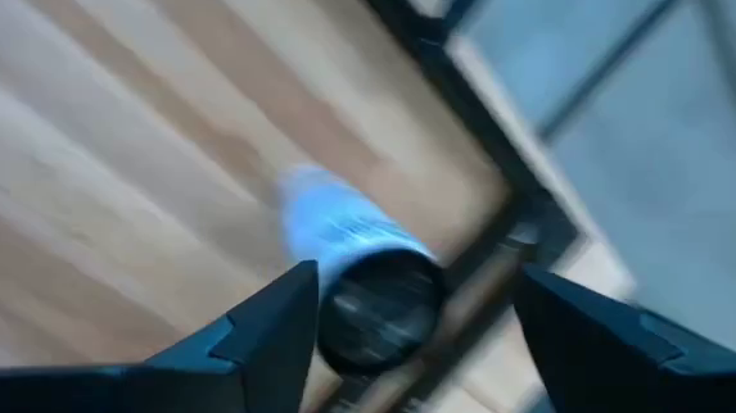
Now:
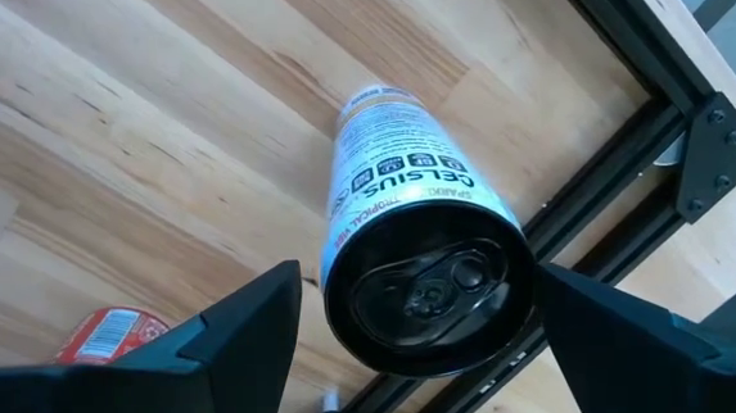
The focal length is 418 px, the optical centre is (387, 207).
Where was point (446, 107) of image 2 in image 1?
[363, 187]
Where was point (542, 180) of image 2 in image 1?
[436, 250]
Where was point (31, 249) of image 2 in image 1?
out of view
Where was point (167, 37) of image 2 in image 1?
[127, 109]
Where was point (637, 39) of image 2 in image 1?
[501, 149]
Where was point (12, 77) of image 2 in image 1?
out of view
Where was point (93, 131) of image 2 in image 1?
[29, 184]
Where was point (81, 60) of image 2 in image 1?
[34, 119]
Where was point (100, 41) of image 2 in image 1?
[59, 105]
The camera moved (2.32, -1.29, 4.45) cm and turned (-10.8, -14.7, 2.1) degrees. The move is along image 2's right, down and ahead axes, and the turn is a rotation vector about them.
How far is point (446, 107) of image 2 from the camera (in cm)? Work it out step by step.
In image 1: (363, 187)
Lens distortion: small
Corrected for the turn = (363, 187) rotated by (10.8, 14.7, -2.1) degrees = (470, 104)
Disparity in x = 470 - 446 = 24 px
Pixels from centre = 470 - 387 = 83 px
Depth = (focal length * move right - pixels from centre * move ahead) / disparity = (418 * 2.32 - 83 * 4.45) / 24 = (969.76 - 369.35) / 24 = 600.41 / 24 = 25.0 cm
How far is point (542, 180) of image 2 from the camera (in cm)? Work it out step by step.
In image 1: (436, 250)
Lens distortion: small
Corrected for the turn = (436, 250) rotated by (10.8, 14.7, -2.1) degrees = (551, 167)
Disparity in y = 167 - 180 = -13 px
Pixels from centre = 167 - 207 = -40 px
Depth = (focal length * move down - pixels from centre * move ahead) / disparity = (418 * (-1.29) - (-40) * 4.45) / (-13) = (-539.22 - (-178)) / (-13) = -361.22 / (-13) = 27.8 cm
